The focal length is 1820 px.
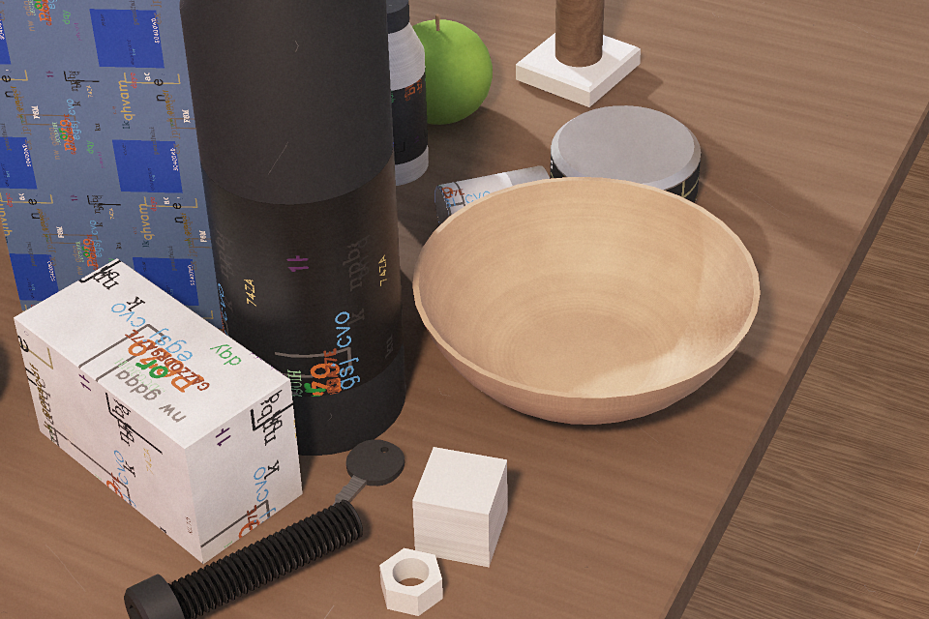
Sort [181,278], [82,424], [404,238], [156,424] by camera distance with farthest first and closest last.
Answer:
1. [404,238]
2. [181,278]
3. [82,424]
4. [156,424]

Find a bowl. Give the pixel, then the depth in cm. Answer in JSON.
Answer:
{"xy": [585, 297], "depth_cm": 97.4}

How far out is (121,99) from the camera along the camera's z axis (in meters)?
0.875

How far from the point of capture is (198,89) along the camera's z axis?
77.9 centimetres

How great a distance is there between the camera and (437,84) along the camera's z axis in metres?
1.069

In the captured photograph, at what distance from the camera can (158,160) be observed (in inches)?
35.32

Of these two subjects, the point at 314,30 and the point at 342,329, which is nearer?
the point at 314,30

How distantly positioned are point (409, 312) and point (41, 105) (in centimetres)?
22.3

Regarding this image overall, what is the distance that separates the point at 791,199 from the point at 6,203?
0.438 m

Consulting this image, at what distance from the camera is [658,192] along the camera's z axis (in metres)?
0.961

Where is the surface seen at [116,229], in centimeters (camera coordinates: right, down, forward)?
(-17.7, -4.1, 92.8)

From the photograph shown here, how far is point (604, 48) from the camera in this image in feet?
3.752

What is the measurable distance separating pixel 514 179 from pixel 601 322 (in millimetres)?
103

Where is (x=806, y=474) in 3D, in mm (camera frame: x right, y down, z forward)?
(396, 191, 2108)

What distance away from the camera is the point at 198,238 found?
928 millimetres

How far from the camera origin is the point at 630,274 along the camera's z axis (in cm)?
97.2

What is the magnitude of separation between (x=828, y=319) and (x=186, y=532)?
376mm

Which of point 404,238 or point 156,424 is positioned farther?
point 404,238

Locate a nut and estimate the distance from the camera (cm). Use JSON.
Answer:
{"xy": [411, 569], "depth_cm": 83.0}
